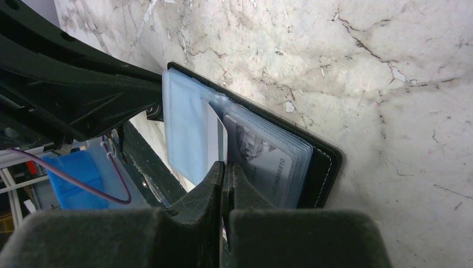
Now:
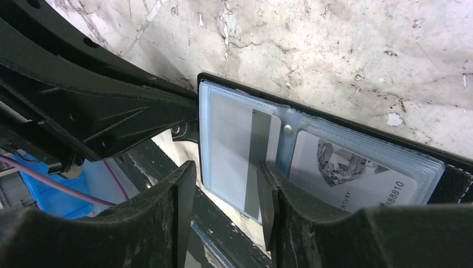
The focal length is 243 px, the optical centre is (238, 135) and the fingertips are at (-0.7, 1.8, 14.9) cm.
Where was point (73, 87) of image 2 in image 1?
[54, 79]
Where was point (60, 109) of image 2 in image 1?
[47, 98]
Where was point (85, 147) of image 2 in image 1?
[72, 129]
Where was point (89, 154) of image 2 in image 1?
[76, 135]
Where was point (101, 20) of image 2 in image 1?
[108, 39]
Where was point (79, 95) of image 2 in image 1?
[61, 86]
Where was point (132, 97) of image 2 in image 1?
[107, 86]
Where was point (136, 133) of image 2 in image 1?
[116, 116]
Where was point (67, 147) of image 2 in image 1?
[57, 130]
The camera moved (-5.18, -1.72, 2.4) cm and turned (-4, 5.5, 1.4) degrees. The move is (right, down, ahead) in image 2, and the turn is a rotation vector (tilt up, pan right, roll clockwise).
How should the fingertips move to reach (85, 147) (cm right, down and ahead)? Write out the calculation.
Match in image 1: (72, 129)
Lens distortion: small
Without the rotation = (72, 129) rotated by (4, -5.5, -1.4) degrees = (34, 116)
Disparity in x = 34 - 85 = -51 px
Pixels from centre = 34 - 238 = -204 px
Depth = (focal length * move right - pixels from centre * move ahead) / disparity = (243 * (-5.18) - (-204) * 2.4) / (-51) = (-1258.74 - (-489.6)) / (-51) = -769.14 / (-51) = 15.1 cm
Right of the camera = (x - centre x) * depth / focal length = (85 - 238) * 15.1 / 243 = -9.5 cm
Down from the camera = (y - centre y) * depth / focal length = (147 - 135) * 15.1 / 243 = 0.7 cm
From the fingertips = (right, down, depth) - fingertips = (-9.5, 0.7, 15.1) - (-0.7, 1.8, 14.9) = (-8.8, -1.1, 0.2) cm
Is that point where the fingertips would close? no
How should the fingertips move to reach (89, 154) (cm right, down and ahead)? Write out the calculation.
Match in image 1: (76, 135)
Lens distortion: small
Without the rotation = (76, 135) rotated by (4, -5.5, -1.4) degrees = (39, 122)
Disparity in x = 39 - 89 = -50 px
Pixels from centre = 39 - 238 = -199 px
Depth = (focal length * move right - pixels from centre * move ahead) / disparity = (243 * (-5.18) - (-199) * 2.4) / (-50) = (-1258.74 - (-477.6)) / (-50) = -781.14 / (-50) = 15.6 cm
Right of the camera = (x - centre x) * depth / focal length = (89 - 238) * 15.6 / 243 = -9.6 cm
Down from the camera = (y - centre y) * depth / focal length = (154 - 135) * 15.6 / 243 = 1.2 cm
From the fingertips = (right, down, depth) - fingertips = (-9.6, 1.2, 15.6) - (-0.7, 1.8, 14.9) = (-8.9, -0.6, 0.7) cm
Is that point where the fingertips would close? no
